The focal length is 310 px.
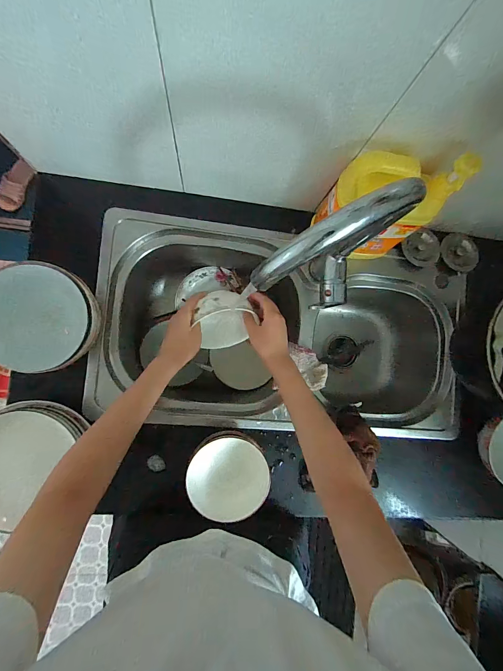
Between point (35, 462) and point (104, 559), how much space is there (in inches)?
8.15

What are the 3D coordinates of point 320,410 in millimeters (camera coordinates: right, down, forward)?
(98, 107, 438)

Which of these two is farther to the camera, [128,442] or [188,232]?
[188,232]

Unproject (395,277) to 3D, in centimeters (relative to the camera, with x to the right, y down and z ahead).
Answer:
(30.4, -12.1, 65.1)

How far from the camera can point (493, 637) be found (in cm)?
74.1

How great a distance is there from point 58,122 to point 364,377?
783mm

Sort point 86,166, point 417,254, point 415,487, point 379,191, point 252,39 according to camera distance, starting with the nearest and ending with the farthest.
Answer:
point 379,191
point 252,39
point 86,166
point 417,254
point 415,487

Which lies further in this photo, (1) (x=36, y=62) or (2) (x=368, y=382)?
(2) (x=368, y=382)

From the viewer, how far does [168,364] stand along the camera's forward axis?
47.3cm

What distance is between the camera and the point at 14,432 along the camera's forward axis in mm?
498

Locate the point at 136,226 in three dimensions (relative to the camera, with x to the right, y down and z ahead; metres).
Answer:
(-0.209, -0.199, 0.569)

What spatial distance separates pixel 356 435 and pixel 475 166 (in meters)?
0.43

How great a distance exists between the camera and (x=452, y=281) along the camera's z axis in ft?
2.09

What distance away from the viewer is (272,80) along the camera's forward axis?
0.41 m

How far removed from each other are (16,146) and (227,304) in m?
0.39

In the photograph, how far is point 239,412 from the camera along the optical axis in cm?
59.6

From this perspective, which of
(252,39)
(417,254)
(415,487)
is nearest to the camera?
(252,39)

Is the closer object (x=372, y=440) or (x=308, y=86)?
(x=308, y=86)

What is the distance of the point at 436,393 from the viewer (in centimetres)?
64.4

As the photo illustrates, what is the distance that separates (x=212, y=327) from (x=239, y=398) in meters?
0.20

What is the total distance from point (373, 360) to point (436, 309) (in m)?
0.20

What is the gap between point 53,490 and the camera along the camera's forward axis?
13.25 inches

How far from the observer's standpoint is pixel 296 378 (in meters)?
0.47
